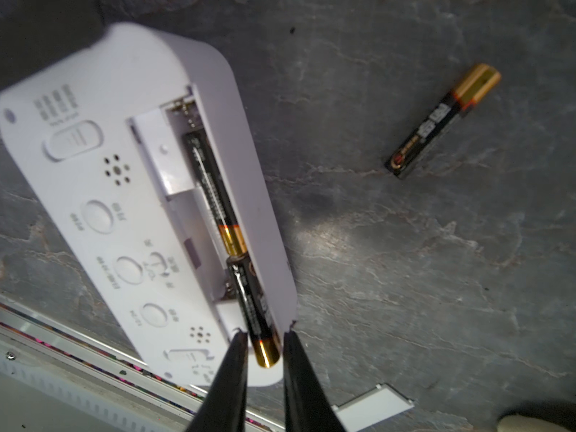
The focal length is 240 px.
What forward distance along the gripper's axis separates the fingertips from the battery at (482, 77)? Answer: Around 3 cm to go.
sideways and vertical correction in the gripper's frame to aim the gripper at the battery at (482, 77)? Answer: It's 7 cm right and 9 cm up.
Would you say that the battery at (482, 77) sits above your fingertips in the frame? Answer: Yes.
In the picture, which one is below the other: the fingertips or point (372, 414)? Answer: In the picture, point (372, 414) is below the fingertips.
